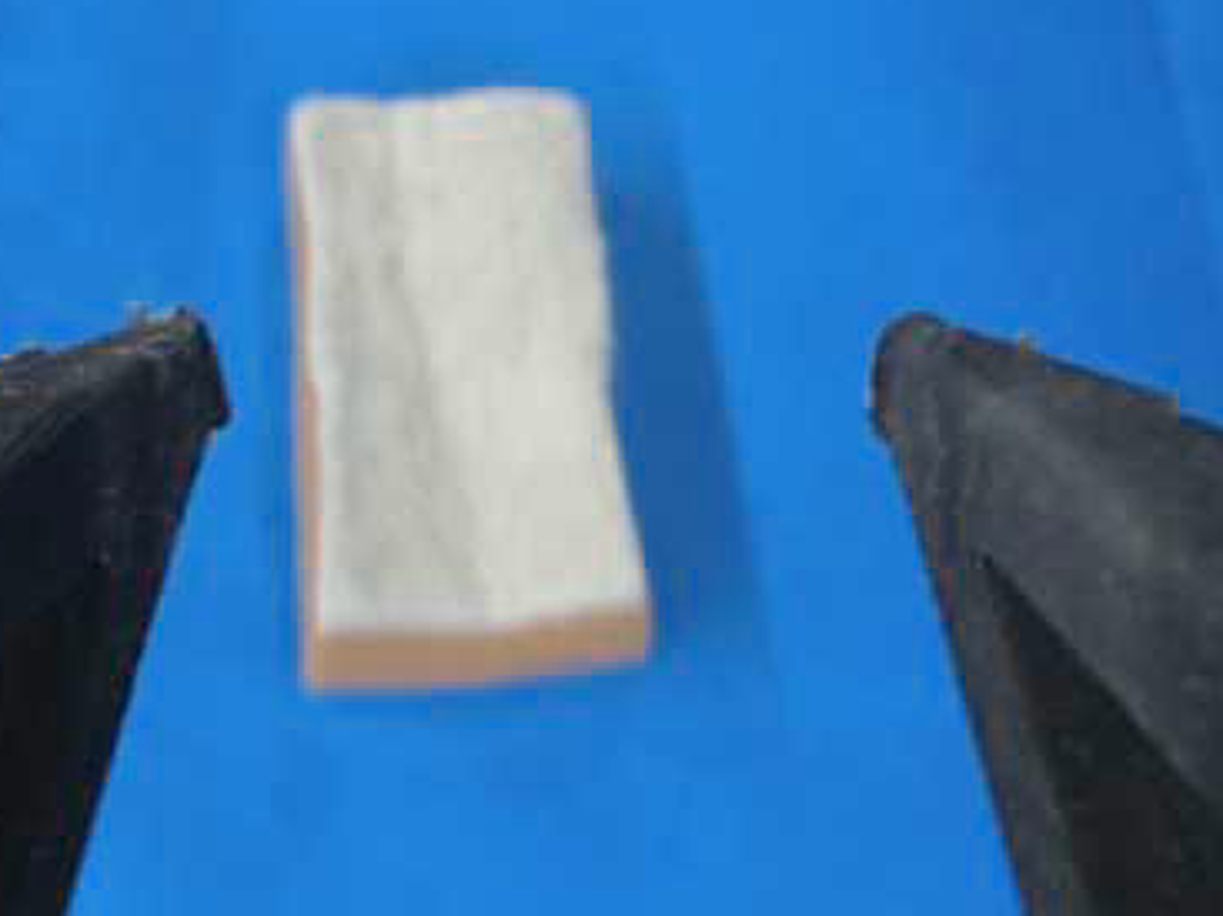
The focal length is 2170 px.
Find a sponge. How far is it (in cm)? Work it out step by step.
Location: (462, 386)
Opposite edges: (457, 92), (478, 684)
Size in pixels = √((478 - 457)² + (684 - 92)²) = 592 px
Actual size ≈ 11.2 cm
Depth = focal length · actual size / size in pixels = 2170 · 11.2 / 592 = 41.1 cm
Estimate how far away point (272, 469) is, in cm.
40.2
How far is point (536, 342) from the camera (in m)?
0.389
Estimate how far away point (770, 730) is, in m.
0.385
